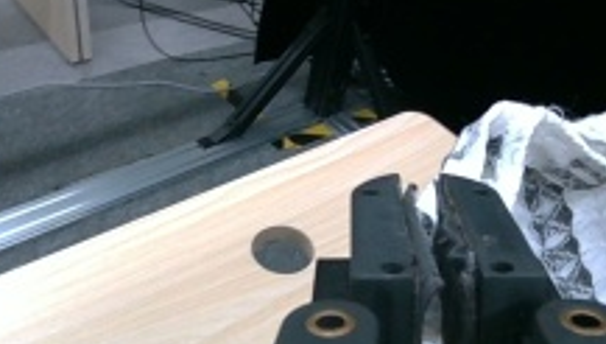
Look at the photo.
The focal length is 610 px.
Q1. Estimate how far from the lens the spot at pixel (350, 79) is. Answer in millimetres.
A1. 1606 millimetres.

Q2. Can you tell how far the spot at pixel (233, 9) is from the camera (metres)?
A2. 1.983 metres.

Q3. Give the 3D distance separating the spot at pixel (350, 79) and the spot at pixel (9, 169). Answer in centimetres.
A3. 82.4 centimetres.

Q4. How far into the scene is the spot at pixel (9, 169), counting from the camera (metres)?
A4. 1.362 metres.

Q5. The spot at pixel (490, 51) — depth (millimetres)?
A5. 1214 millimetres.

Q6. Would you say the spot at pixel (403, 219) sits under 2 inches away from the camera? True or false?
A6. False.

